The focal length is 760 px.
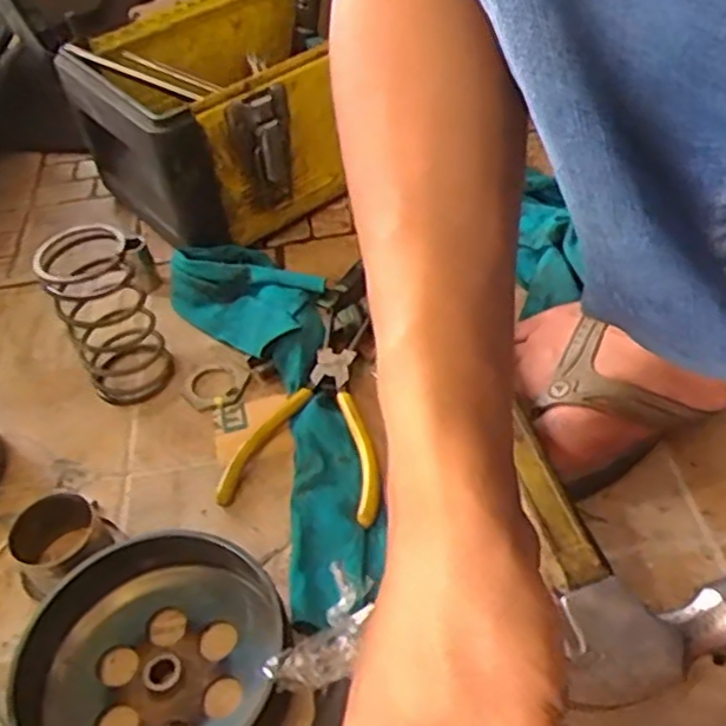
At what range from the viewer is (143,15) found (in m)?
0.601

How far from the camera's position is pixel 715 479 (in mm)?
402

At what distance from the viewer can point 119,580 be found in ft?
1.206

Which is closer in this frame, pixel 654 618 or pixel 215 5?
pixel 654 618

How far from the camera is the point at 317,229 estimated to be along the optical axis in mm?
583

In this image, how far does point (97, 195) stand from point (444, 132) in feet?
1.485

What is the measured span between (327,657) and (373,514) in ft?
0.285

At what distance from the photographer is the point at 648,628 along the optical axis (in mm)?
321

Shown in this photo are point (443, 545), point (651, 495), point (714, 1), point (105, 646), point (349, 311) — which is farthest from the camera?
point (349, 311)

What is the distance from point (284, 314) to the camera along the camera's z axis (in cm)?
48.2

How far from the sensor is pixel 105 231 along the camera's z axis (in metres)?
0.450

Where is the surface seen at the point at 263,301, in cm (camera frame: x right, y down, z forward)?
(-6.5, -4.0, 49.5)

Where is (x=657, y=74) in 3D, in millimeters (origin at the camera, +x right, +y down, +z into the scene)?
(83, -82, 215)

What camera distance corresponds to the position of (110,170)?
24.35 inches

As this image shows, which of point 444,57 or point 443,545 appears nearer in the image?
point 443,545

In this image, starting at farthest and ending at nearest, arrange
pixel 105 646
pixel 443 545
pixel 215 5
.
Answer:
pixel 215 5, pixel 105 646, pixel 443 545

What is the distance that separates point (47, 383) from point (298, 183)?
22.0cm

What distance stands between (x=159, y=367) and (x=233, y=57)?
1.052 feet

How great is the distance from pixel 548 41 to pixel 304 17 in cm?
51.1

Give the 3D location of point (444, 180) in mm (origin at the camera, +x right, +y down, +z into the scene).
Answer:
(30, -66, 275)

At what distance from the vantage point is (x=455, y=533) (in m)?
0.228

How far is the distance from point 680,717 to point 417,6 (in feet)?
1.002

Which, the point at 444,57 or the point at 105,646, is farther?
the point at 105,646
